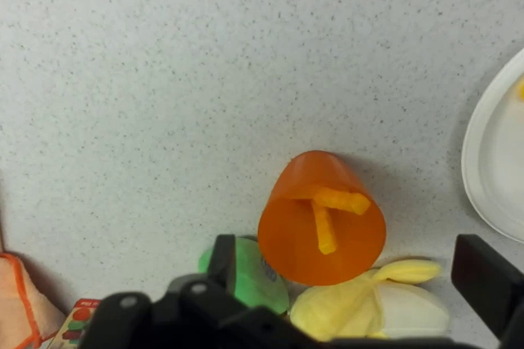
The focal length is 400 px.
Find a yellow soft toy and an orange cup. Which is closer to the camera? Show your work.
Yellow soft toy: at (375, 306), depth: about 31.7 cm
Orange cup: at (316, 171), depth: about 25.8 cm
Depths: 25.8 < 31.7
Answer: orange cup
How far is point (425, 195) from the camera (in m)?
0.32
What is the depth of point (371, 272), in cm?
34.3
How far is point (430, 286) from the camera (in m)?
0.36
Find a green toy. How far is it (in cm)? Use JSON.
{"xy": [260, 287], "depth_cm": 31.2}
